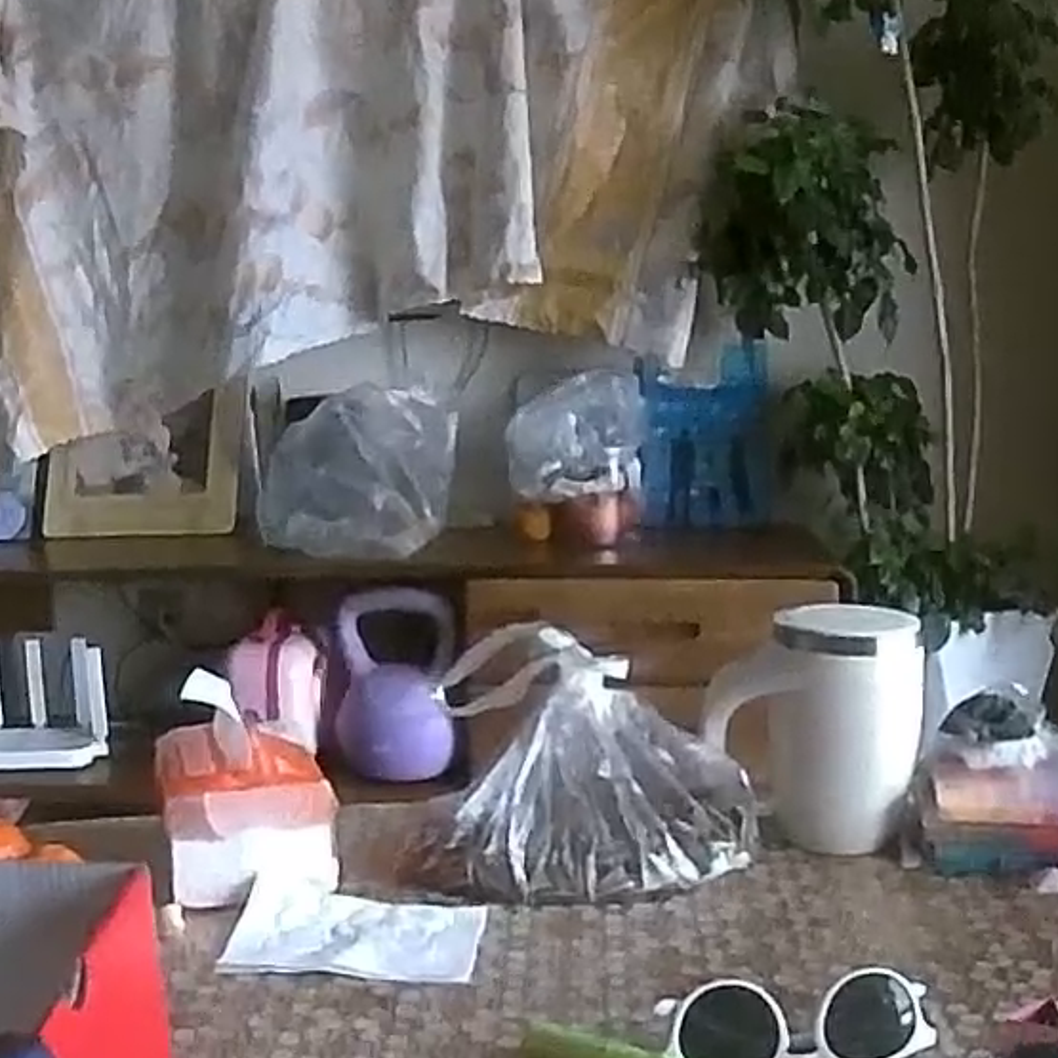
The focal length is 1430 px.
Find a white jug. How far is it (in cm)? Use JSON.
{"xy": [845, 670], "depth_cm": 78.8}
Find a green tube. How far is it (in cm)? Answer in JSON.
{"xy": [569, 1049], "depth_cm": 57.9}
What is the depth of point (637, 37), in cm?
188.6
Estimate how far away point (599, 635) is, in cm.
188.1
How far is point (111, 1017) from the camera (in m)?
0.465
